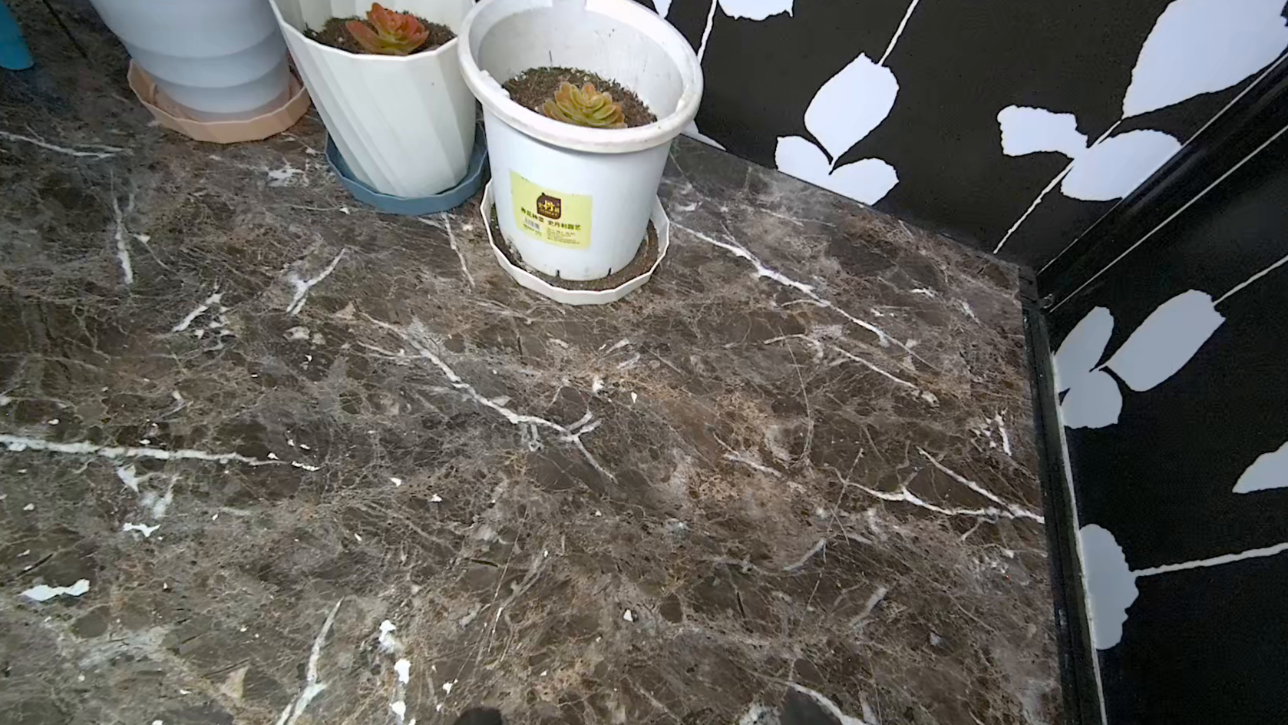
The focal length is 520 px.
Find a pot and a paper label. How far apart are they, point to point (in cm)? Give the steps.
Pot: pixel (622, 196), depth ≈ 38.2 cm
Paper label: pixel (550, 208), depth ≈ 38.2 cm
Offset across the image ≈ 5.4 cm
Depth offset = 38.2 - 38.2 = 0.0 cm
Total distance = √(offset across the image² + depth offset²) = √(5.4² + 0.0²) = 5.4 cm
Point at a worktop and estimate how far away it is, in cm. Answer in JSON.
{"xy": [622, 475], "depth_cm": 38.5}
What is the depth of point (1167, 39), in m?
0.431
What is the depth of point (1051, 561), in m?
0.426
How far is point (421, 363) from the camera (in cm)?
39.3
